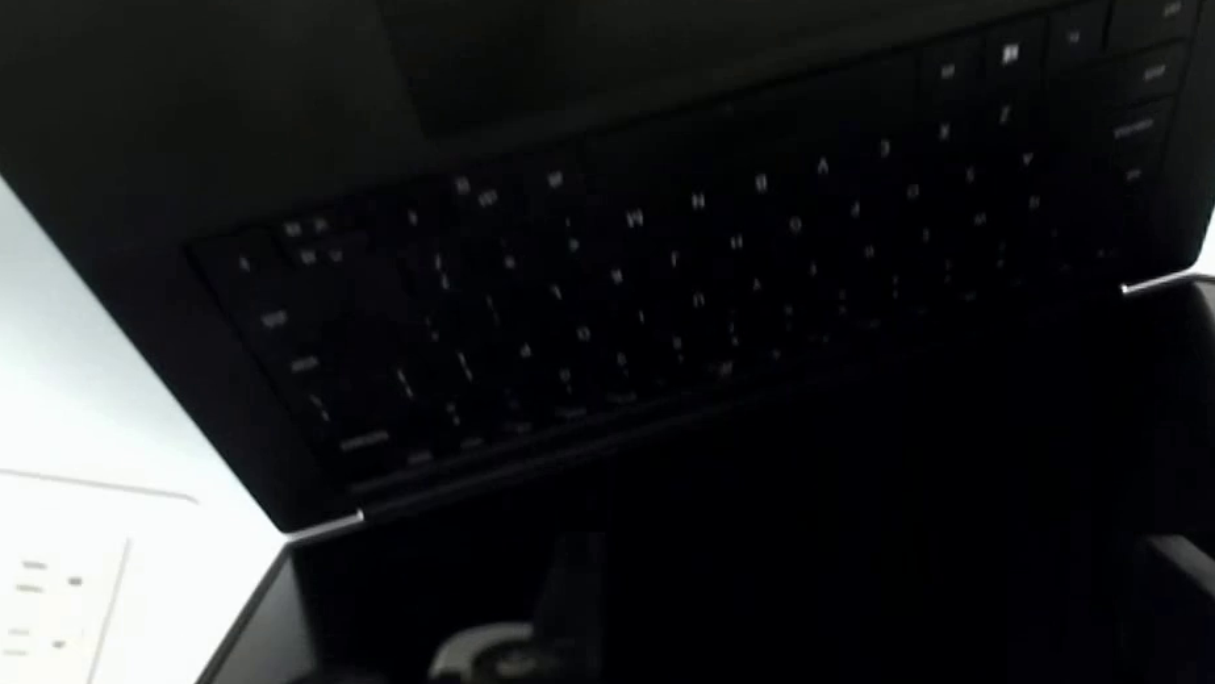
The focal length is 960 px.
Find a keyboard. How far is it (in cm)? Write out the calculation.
Location: (772, 232)
Opposite edges: (265, 369), (1167, 128)
Apparent size = √((1167 - 265)² + (369 - 128)²) = 934 px
True size ≈ 28.9 cm
Distance from the camera = focal length × true size / apparent size = 960 × 28.9 / 934 = 29.7 cm
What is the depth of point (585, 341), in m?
0.308
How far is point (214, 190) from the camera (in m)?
0.243
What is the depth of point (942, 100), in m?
0.279
